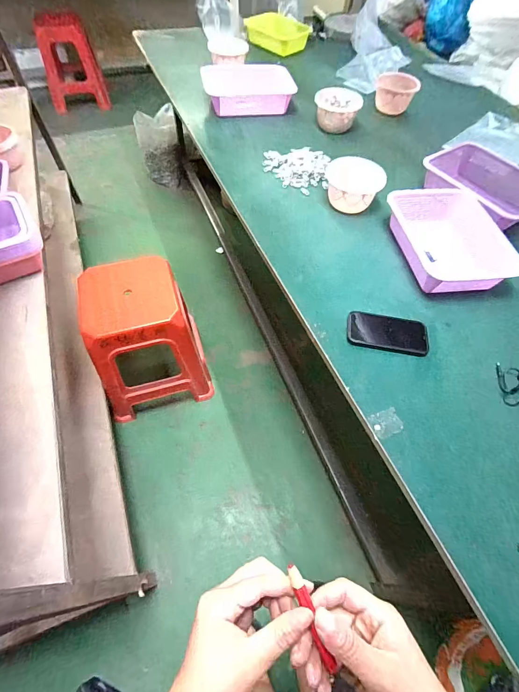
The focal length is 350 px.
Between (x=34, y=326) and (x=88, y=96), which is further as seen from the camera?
(x=88, y=96)

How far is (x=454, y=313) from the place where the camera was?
2.417ft

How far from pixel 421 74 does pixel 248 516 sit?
171.9 centimetres

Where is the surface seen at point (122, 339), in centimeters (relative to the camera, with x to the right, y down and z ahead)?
(-38.1, -1.8, 96.4)

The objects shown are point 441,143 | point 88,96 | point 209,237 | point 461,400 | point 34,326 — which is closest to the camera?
point 461,400

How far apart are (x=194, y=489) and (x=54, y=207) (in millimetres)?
1297

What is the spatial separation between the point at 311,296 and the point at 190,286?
962 mm

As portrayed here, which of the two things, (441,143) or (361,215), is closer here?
(361,215)

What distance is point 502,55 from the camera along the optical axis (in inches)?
67.59

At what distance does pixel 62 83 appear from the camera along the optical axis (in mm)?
2119

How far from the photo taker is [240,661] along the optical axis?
21.2cm

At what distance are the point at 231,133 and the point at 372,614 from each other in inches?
47.65

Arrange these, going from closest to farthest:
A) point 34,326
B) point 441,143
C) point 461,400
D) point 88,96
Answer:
point 461,400 → point 34,326 → point 441,143 → point 88,96

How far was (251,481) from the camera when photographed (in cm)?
115.3

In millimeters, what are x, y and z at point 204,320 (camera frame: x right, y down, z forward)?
(-238, -112, 1492)

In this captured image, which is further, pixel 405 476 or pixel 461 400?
pixel 461 400

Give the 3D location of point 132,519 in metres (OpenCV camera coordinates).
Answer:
(-0.390, 0.533, 1.065)

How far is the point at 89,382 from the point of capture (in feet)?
3.611

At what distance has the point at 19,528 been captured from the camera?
0.580m

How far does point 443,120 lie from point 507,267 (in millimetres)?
707

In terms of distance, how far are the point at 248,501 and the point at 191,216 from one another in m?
1.361

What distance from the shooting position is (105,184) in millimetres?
1904

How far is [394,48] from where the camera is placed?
134.0 centimetres
